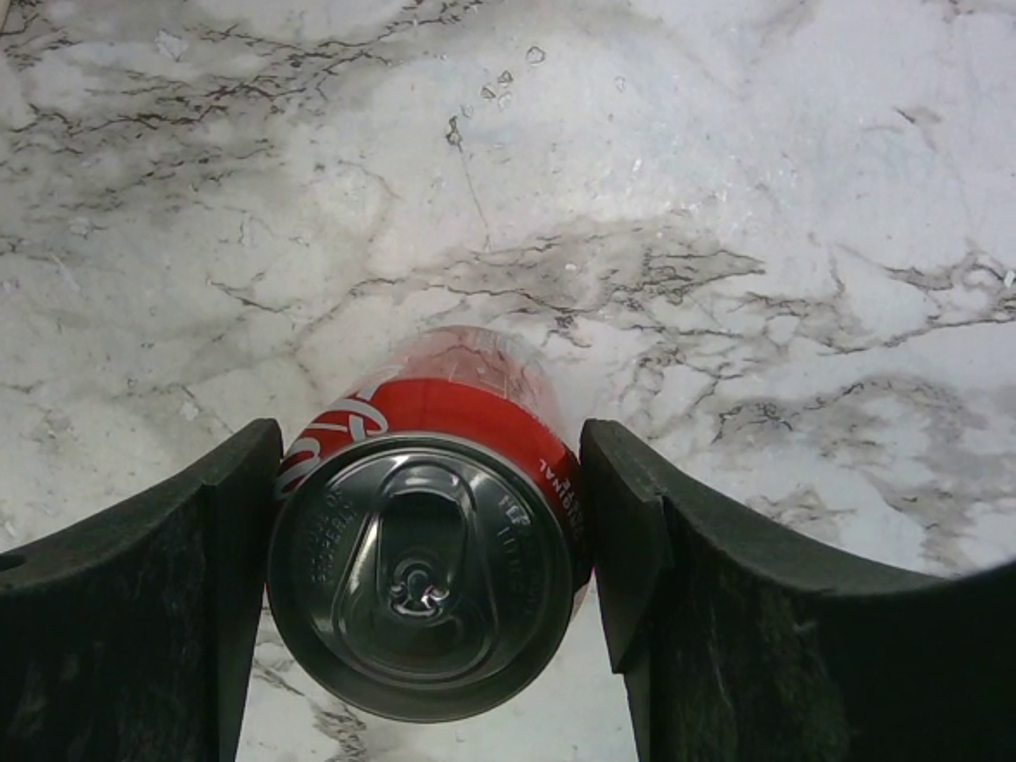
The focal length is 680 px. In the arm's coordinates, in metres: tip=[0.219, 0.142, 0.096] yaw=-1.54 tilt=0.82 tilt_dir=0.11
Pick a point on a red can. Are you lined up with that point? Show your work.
Red can: at (425, 572)
Going straight down, the gripper lands at: (435, 433)
Error right in the image ≈ 0.002 m
Error up in the image ≈ -0.017 m
Image right, in the arm's axes = (cos(yaw), sin(yaw)) = (cos(-1.54), sin(-1.54)) = (0.031, -1.000)
Image up, in the arm's axes = (-sin(yaw), cos(yaw)) = (1.000, 0.031)
Move = error right × image right + error up × image up = 0.002 × (0.031, -1.000) + (-0.017) × (1.000, 0.031) = (-0.017, -0.003) m
Goal = tip + move = (0.219, 0.142) + (-0.017, -0.003) = (0.202, 0.139) m
Length of the move = √((-0.017)² + (-0.003)²) = 0.017 m
Lined up (within 0.02 m)? 0.017 < 0.02, so yes
